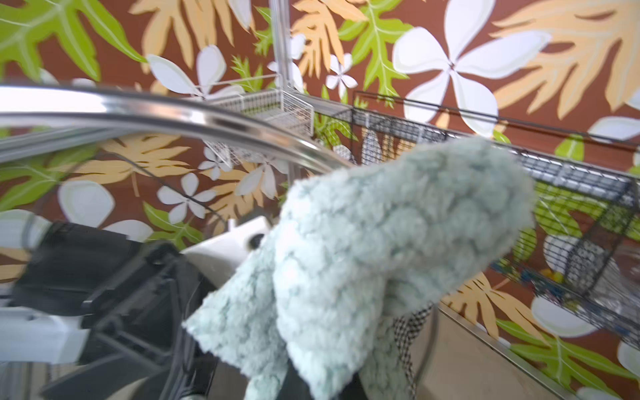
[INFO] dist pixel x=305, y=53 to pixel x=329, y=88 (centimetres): 12
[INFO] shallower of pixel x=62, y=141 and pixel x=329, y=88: pixel x=62, y=141
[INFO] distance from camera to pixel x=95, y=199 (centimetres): 50
